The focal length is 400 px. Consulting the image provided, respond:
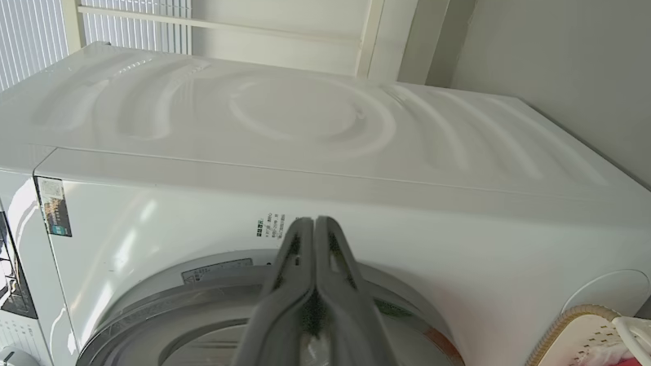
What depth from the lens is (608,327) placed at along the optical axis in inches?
17.71

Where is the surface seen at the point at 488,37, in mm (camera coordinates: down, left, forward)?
(-322, -358, 892)

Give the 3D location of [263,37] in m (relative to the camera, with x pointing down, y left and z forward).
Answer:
(-0.412, 0.173, 1.104)

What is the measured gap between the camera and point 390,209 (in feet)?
1.261

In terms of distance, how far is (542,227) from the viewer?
0.408m

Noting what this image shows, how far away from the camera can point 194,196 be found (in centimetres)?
36.5

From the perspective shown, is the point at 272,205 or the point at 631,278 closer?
the point at 272,205

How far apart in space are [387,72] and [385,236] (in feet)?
2.872

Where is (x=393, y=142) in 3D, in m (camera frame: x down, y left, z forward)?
(-0.051, -0.084, 0.502)

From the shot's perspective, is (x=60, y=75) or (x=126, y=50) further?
(x=126, y=50)

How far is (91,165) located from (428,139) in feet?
1.270

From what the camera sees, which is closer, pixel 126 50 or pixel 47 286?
pixel 47 286

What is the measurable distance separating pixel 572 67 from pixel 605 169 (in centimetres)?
20.9

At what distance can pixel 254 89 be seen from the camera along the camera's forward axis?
1.934 ft

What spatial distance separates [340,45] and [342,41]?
0.039 feet

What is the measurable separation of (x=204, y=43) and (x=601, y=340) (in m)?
1.070

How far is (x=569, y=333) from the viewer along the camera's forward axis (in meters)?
0.473

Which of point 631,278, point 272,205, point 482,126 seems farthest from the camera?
point 482,126

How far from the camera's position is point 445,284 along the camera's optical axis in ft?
1.447

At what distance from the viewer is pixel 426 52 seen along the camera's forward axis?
1046mm

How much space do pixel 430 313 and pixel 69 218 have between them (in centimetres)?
37.7

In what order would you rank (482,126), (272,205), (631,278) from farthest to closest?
(482,126), (631,278), (272,205)

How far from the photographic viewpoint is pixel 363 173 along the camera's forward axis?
0.427 m
